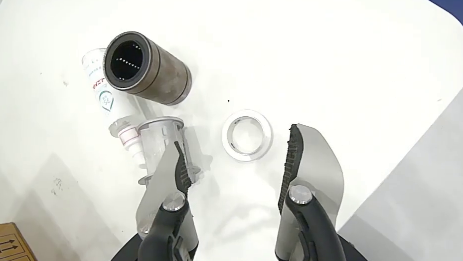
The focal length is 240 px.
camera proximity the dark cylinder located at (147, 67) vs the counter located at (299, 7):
the dark cylinder
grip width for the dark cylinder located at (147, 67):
48 millimetres
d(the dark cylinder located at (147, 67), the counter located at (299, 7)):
154 millimetres
